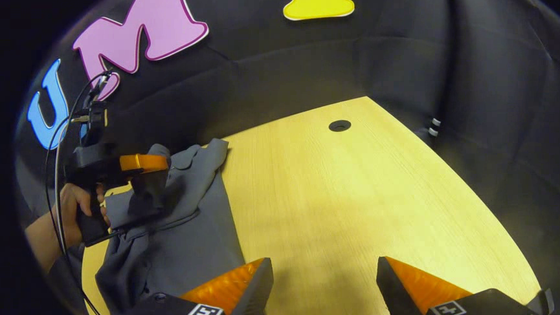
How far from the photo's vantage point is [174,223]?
1.282ft

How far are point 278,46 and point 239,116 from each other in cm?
25.0

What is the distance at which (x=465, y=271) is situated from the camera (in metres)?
0.141

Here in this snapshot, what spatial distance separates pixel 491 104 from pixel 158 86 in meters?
0.845

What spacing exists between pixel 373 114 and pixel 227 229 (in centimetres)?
46.7

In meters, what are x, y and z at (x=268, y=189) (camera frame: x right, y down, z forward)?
(-0.022, 0.071, 0.399)

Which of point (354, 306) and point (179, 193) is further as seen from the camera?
point (179, 193)

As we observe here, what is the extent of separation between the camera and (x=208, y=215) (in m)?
0.369

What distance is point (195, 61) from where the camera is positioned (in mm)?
411

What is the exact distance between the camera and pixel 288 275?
242mm

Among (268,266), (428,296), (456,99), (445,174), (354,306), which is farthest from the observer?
(456,99)

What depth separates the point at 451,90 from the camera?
0.424m

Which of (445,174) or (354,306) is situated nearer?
(354,306)

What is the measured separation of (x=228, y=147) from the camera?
1.974ft

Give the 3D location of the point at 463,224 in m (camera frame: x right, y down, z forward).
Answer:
(0.257, 0.106, 0.192)

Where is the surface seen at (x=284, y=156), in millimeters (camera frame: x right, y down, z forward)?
(10, -3, 473)

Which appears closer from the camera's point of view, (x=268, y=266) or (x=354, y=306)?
(x=268, y=266)

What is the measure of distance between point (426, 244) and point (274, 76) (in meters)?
0.520

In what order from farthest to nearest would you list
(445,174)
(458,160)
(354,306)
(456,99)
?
(458,160)
(456,99)
(445,174)
(354,306)

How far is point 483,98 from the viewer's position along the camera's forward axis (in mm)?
317

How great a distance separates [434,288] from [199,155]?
61.2cm

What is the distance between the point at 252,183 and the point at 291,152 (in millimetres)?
121

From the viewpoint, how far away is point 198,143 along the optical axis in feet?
2.118
